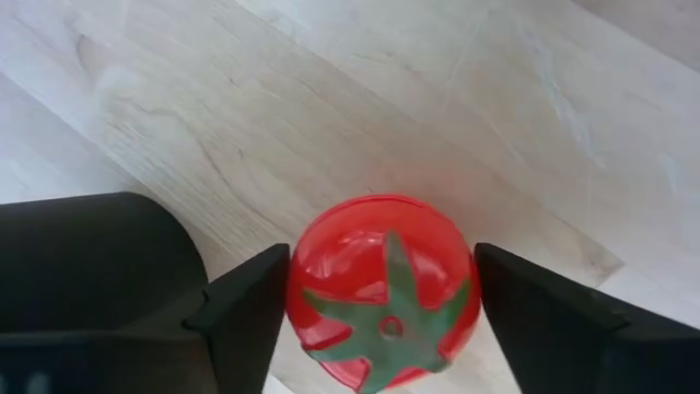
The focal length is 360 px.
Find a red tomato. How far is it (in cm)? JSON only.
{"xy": [383, 289], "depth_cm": 8.5}
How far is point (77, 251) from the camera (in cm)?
12.3
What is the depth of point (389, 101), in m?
0.12
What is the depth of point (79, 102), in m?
0.17
